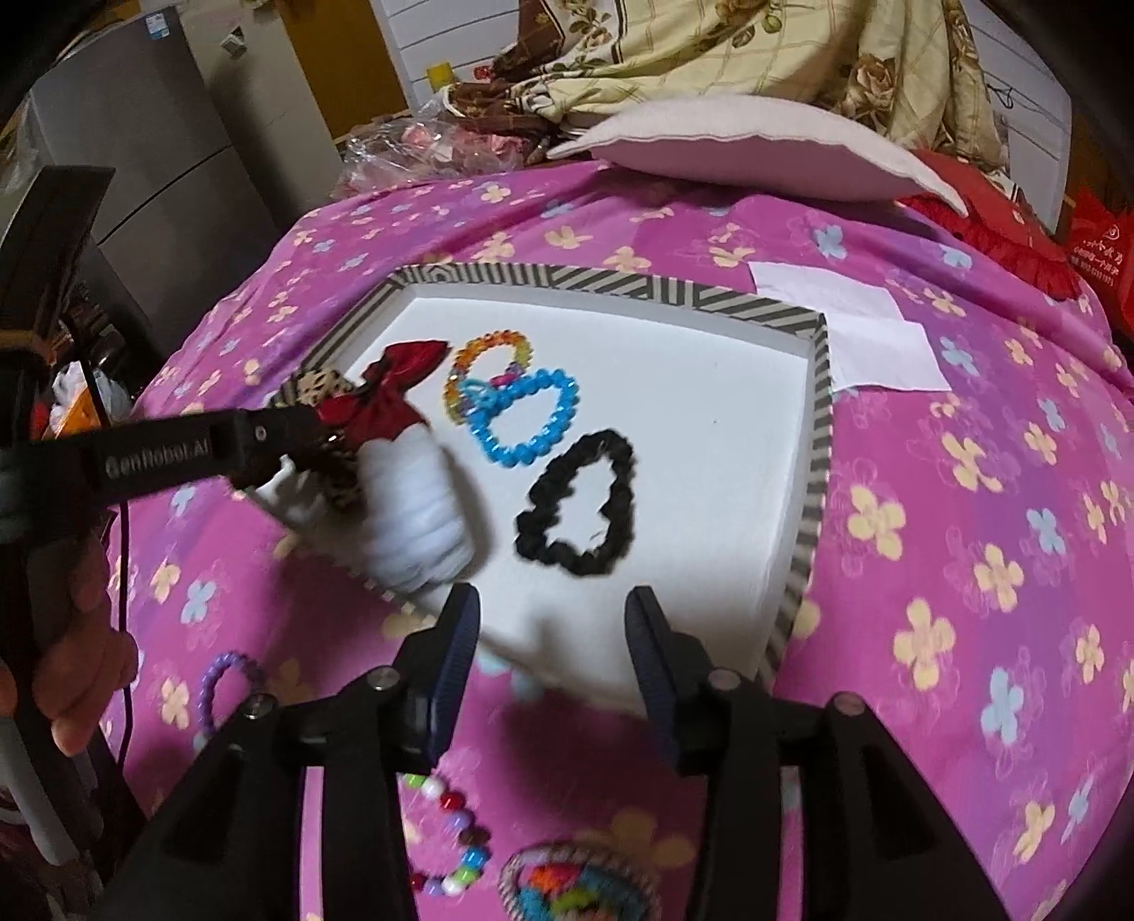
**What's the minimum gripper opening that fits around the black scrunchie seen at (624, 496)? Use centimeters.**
4.9cm.

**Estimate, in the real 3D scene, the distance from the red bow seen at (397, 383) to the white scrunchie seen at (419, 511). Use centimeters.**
13.4cm.

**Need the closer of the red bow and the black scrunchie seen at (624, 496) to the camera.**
The black scrunchie.

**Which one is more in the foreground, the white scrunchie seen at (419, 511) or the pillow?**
The white scrunchie.

